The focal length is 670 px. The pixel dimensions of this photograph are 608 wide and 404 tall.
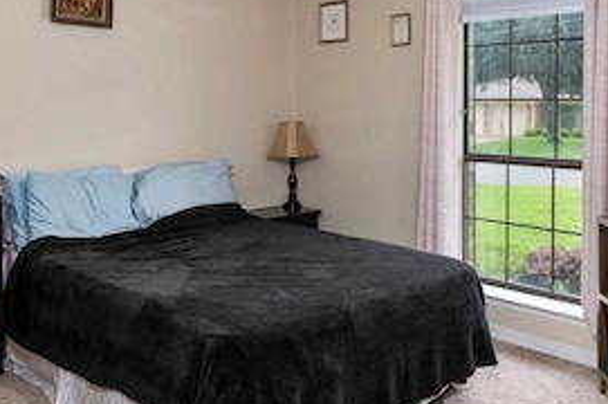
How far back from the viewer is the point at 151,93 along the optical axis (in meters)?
4.26

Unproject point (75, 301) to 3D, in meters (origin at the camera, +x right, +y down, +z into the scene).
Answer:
(-0.96, 0.40, 2.90)

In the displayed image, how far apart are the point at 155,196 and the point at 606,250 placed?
2378mm

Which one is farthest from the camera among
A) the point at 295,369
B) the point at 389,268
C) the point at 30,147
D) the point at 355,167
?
the point at 355,167

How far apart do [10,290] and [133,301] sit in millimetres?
1036

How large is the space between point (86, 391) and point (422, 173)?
2.22 m

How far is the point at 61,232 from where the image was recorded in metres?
3.47

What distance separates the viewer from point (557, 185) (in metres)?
3.85

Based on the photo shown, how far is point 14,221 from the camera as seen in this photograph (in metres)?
3.46

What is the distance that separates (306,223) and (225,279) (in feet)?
6.16

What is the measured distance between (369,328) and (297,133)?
236 centimetres

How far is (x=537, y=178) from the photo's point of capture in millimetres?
3932

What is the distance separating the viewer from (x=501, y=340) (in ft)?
13.2

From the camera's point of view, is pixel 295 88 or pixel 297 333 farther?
pixel 295 88

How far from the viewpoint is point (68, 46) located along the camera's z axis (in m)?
3.84

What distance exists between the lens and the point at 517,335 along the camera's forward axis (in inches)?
156

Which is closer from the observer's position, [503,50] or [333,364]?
[333,364]

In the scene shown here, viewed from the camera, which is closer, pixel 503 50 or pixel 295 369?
pixel 295 369

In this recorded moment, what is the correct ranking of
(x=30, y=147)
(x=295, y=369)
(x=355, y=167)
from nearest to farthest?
(x=295, y=369)
(x=30, y=147)
(x=355, y=167)

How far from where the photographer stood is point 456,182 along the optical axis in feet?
13.4

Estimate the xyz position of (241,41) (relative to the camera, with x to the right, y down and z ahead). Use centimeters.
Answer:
(-45, -116, 468)

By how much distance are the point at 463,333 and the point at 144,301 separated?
4.52 feet

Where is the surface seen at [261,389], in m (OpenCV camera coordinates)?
(-0.14, 0.59, 2.28)
